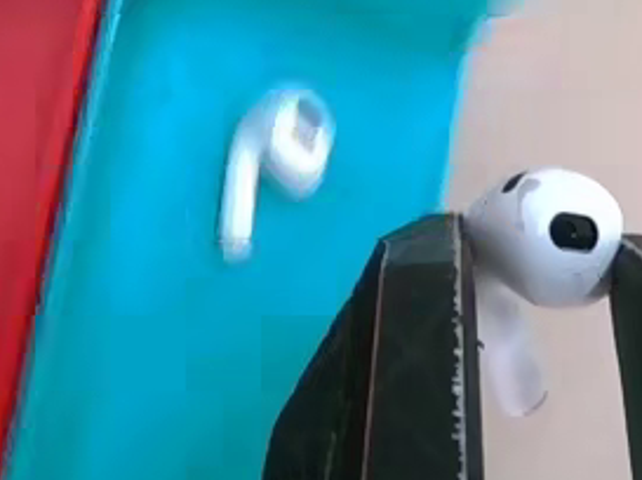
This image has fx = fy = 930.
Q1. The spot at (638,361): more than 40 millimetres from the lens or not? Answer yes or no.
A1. yes

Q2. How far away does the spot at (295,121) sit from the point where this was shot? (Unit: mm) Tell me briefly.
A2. Approximately 187 millimetres.

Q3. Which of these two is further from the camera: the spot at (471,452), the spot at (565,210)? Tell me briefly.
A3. the spot at (565,210)

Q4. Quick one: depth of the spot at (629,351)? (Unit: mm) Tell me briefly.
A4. Roughly 91 millimetres from the viewpoint.

